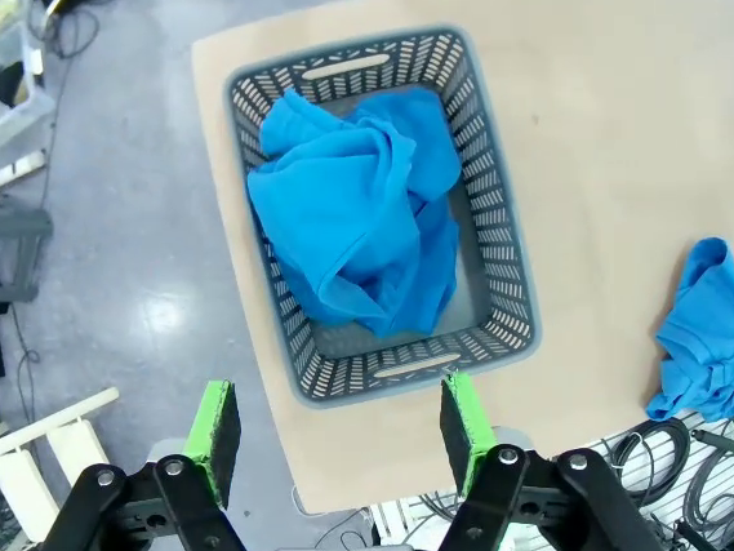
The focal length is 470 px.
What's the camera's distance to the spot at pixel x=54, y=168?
4.4 ft or so.

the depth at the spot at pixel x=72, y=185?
I'd say 4.4 ft.

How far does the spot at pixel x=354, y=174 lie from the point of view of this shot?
About 0.8 ft from the camera.

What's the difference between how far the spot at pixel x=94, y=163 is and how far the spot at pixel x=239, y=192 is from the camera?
by 2.8 ft

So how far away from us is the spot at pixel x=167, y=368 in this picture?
Maybe 4.5 ft.

